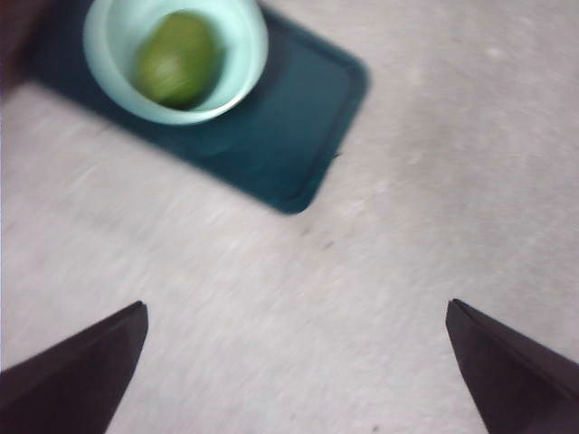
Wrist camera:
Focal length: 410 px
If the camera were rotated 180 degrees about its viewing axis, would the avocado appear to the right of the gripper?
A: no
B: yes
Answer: B
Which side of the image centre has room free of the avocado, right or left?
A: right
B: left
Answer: A
